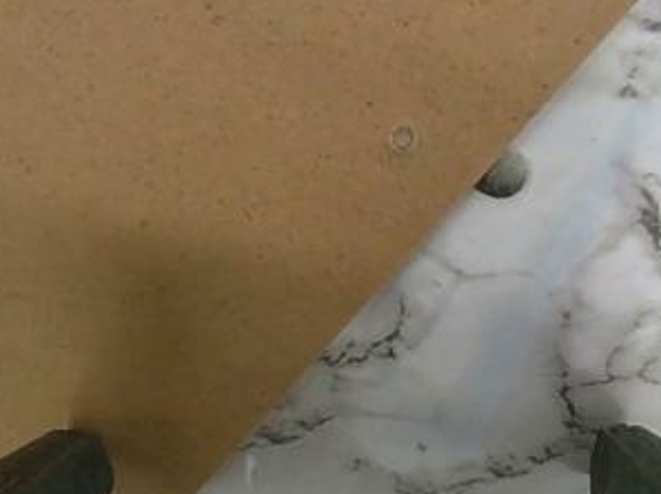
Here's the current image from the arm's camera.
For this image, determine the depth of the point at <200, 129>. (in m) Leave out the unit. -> 0.132
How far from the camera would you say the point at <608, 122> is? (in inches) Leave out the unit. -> 5.0
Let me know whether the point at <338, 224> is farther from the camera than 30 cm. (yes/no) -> No.
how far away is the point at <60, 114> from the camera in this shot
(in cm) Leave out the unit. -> 13.4
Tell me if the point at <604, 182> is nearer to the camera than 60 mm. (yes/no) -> No.
